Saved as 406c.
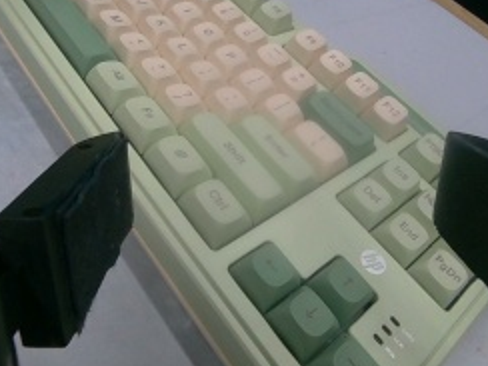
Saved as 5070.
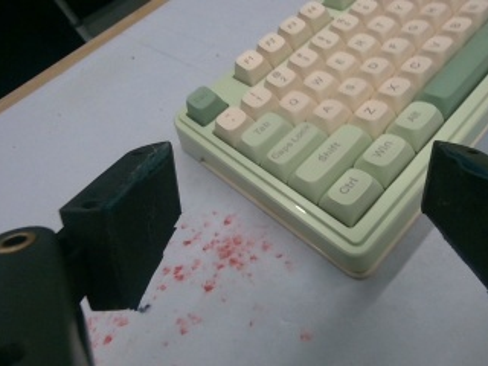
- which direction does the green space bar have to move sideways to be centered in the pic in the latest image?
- Left
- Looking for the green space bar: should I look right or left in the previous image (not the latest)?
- Left
